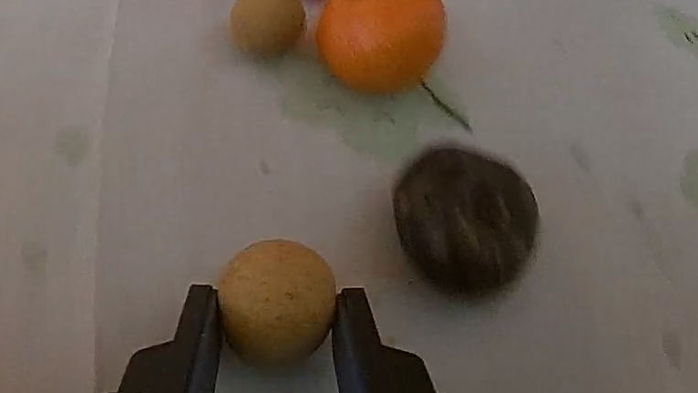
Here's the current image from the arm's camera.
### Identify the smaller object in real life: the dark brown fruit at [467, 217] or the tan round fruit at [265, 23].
The tan round fruit.

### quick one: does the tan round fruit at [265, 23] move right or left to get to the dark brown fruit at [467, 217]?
Right.

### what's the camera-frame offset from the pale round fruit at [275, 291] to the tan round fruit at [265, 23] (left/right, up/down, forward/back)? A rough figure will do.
Left 0 cm, up 7 cm, forward 6 cm.

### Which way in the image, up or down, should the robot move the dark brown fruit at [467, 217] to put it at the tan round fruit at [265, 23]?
Up.

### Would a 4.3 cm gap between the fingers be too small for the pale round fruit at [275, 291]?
No.

